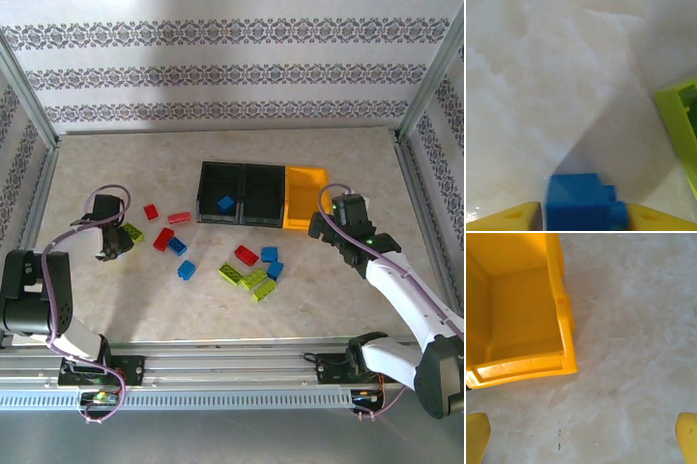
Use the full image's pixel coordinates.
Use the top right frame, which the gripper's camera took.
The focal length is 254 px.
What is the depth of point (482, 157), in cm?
10.0
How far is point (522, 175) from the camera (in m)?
0.10
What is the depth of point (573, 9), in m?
0.10
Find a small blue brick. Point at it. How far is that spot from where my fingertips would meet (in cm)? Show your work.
Where the fingertips would meet: pixel (581, 215), depth ≈ 9.4 cm
Small blue brick: pixel (581, 224), depth ≈ 7.3 cm
Ahead = object depth − fingertip depth = 7.3 − 9.4 = -2.1 cm
Right of the fingertips ≈ 0.0 cm
Down from the fingertips ≈ -0.5 cm
Straight-line distance = √(ahead² + right² + down²) = √((-2.1)² + 0.0² + (-0.5)²) = 2.2 cm
